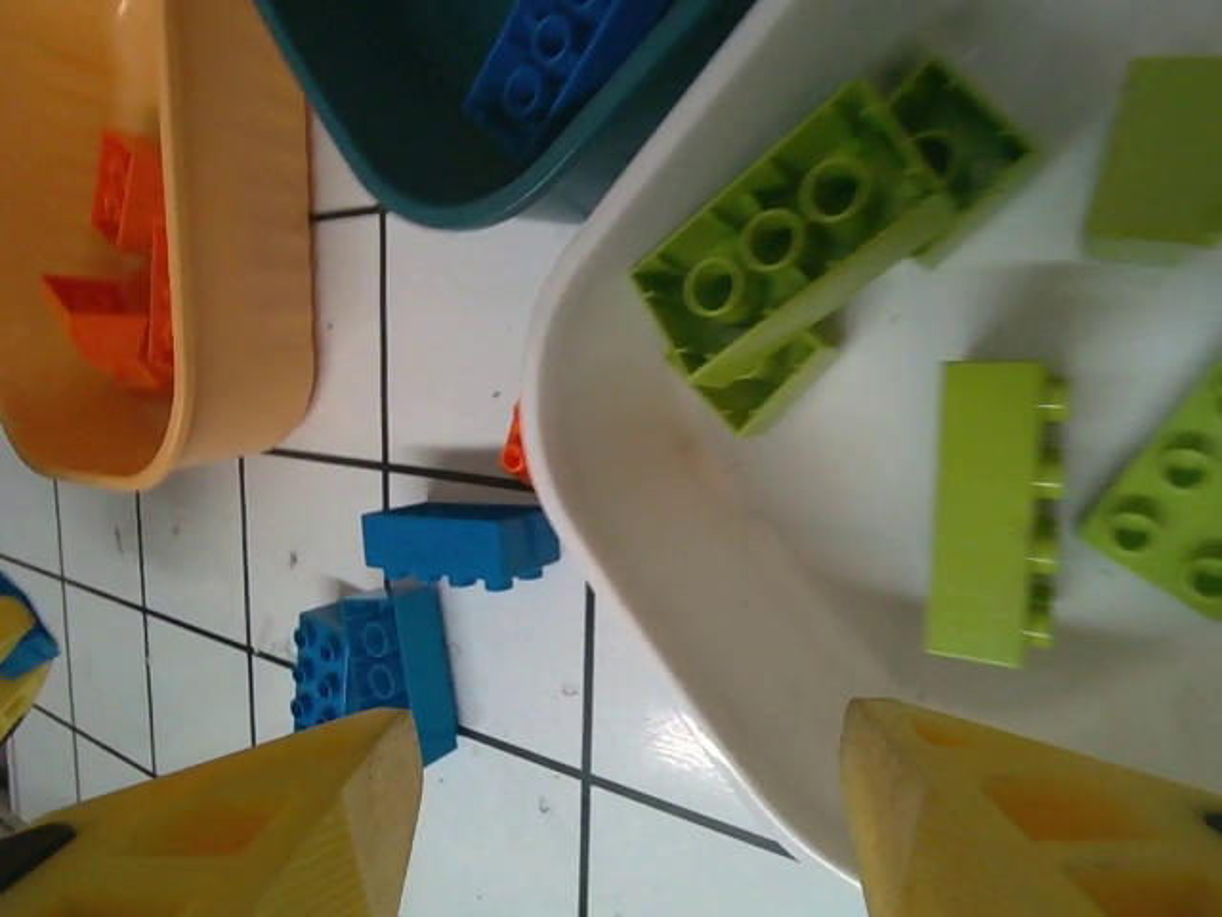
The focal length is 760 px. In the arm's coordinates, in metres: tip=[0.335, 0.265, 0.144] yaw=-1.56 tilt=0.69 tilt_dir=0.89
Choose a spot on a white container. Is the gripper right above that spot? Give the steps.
White container: pixel (764, 554)
Spot straight below the gripper: (886, 572)
Offset right in the picture ≈ -0.034 m
Offset up in the picture ≈ 0.002 m
Picture right, in the arm's axes = (cos(yaw), sin(yaw)) = (cos(-1.56), sin(-1.56)) = (0.011, -1.000)
Picture up, in the arm's axes = (-sin(yaw), cos(yaw)) = (1.000, 0.011)
Move = offset right · picture right + offset up · picture up = -0.034 · (0.011, -1.000) + 0.002 · (1.000, 0.011) = (0.002, 0.034) m
New position = tip + move = (0.335, 0.265) + (0.002, 0.034) = (0.337, 0.299) m
Distance to move = √(0.002² + 0.034²) = 0.034 m
Lined up (within 0.02 m)? 0.034 ≥ 0.02, so no
